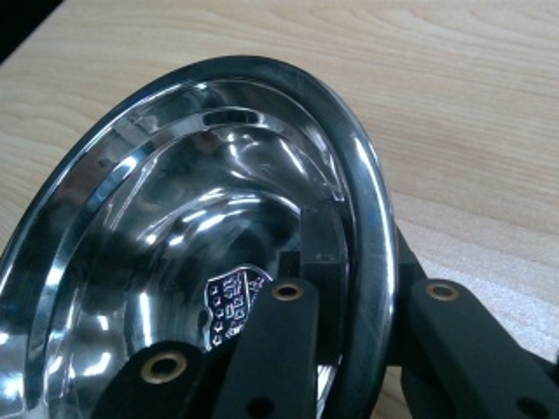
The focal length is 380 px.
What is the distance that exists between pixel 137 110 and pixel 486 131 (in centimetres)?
13.0

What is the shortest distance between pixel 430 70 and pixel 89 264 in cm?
16.4

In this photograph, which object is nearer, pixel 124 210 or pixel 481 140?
pixel 481 140

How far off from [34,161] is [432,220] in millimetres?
267

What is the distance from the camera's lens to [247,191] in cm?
14.5

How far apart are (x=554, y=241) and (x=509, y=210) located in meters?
0.016

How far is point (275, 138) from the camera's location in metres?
0.124

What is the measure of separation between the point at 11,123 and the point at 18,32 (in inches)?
9.46

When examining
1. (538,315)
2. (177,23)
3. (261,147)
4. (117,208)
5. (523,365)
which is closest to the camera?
(523,365)

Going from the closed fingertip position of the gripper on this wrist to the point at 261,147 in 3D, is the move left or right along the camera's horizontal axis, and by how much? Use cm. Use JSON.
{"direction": "left", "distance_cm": 2.4}

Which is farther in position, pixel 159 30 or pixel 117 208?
pixel 159 30

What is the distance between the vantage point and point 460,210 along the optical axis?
0.127m

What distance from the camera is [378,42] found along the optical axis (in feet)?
0.614

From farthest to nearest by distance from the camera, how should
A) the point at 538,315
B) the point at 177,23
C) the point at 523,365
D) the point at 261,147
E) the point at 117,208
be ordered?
1. the point at 177,23
2. the point at 117,208
3. the point at 261,147
4. the point at 538,315
5. the point at 523,365

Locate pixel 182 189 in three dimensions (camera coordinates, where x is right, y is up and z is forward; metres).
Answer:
(-0.039, 0.008, 0.157)

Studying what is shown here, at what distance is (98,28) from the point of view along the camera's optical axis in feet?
1.139

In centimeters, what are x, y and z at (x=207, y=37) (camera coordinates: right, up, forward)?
(-4.8, 11.6, 26.0)

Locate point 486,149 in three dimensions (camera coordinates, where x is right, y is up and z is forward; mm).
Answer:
(76, 22, 134)

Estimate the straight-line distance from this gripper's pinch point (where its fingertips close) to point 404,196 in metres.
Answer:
0.042

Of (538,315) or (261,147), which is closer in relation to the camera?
(538,315)

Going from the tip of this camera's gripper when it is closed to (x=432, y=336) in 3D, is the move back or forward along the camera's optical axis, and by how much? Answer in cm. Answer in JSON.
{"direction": "back", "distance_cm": 5.2}

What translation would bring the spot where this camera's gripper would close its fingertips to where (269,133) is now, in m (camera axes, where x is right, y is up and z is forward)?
(-0.020, 0.031, 0.013)

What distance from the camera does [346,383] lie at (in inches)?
2.63

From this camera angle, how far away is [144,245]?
6.24 inches

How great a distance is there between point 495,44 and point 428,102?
39mm

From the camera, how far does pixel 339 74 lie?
0.614ft

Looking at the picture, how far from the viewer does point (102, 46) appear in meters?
0.324
